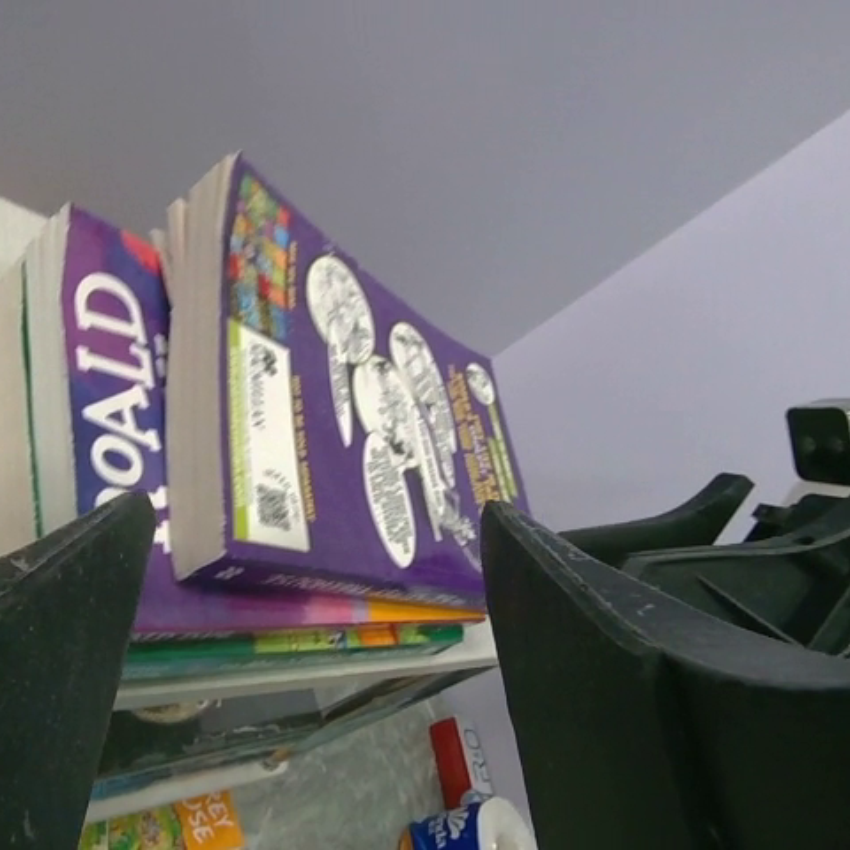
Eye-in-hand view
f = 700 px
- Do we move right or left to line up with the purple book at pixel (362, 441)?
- Right
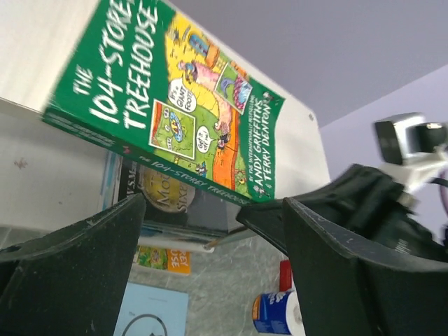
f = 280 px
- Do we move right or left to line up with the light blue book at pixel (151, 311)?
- Left
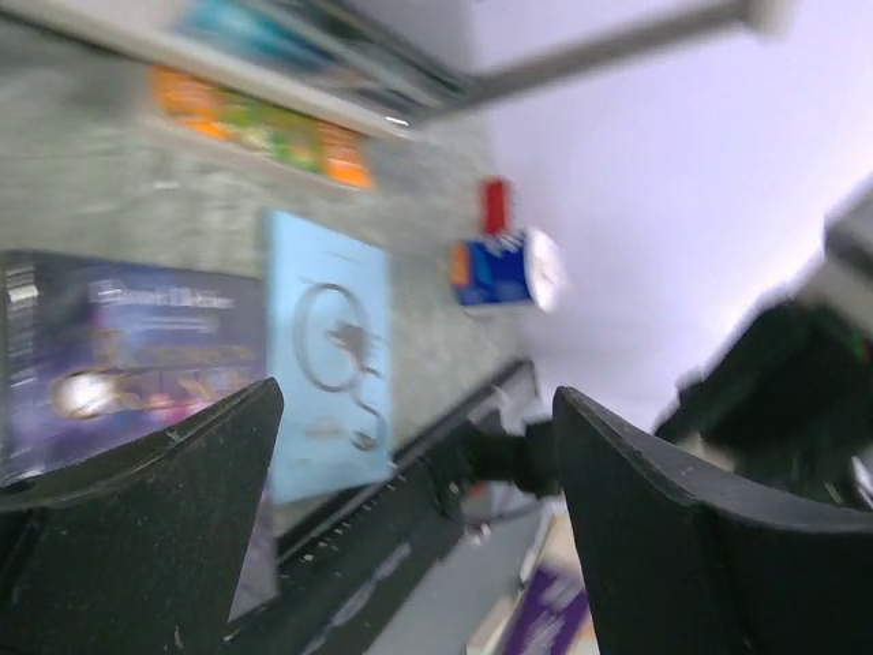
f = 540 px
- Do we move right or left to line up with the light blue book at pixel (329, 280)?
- Left
